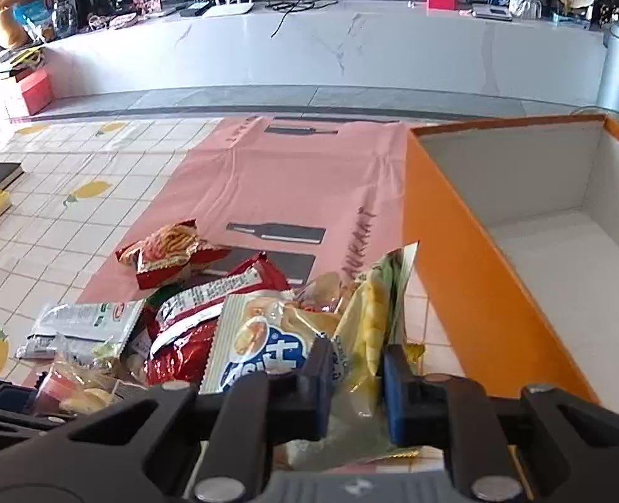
distance camera the orange box at (467, 271)
I need it in mm. Just the number.
Answer:
281
Point (146, 125) is less than 1000 mm from camera, true? (Y/N)
Answer:
Y.
distance from point (165, 248) to the orange box at (467, 271)? I need it in mm. Just the number.
Answer:
238
how far away is point (123, 144) from the camera in this shot
I need it in mm. Just the number.
Answer:
644
